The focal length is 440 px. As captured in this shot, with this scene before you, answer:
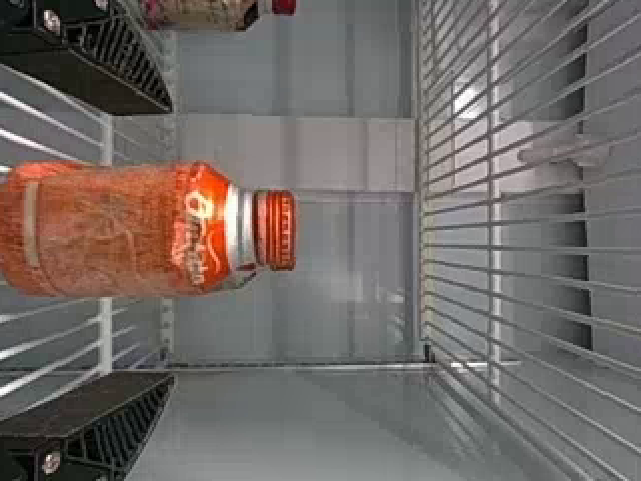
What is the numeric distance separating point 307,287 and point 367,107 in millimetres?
221

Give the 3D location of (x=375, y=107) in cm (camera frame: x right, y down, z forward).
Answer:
(6.5, -15.6, 50.6)

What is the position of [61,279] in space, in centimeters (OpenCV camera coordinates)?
(-11.4, 1.7, 19.3)

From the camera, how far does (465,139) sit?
0.47 meters

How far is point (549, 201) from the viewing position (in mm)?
505

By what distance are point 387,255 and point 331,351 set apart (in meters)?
0.13

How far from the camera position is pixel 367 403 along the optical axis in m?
0.36

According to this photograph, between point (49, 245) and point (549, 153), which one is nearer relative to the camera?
point (49, 245)

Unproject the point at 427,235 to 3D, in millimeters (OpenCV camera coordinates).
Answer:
(117, -5, 473)

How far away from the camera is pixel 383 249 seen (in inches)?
20.00

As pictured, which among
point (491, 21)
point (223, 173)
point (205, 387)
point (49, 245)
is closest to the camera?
point (49, 245)

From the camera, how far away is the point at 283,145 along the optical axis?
18.94 inches

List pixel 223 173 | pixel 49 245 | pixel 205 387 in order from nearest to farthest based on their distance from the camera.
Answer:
pixel 49 245 → pixel 205 387 → pixel 223 173

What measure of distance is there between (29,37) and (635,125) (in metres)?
0.50

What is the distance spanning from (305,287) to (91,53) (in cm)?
39.3

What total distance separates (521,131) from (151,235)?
45.0 cm

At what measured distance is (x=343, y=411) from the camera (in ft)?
1.13

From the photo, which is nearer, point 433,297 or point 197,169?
point 197,169

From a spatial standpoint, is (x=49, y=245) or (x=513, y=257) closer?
(x=49, y=245)

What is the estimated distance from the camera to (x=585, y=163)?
461 millimetres

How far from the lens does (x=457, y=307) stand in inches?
19.55

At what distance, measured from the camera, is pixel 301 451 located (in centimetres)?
28.0

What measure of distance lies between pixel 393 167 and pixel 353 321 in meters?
0.18
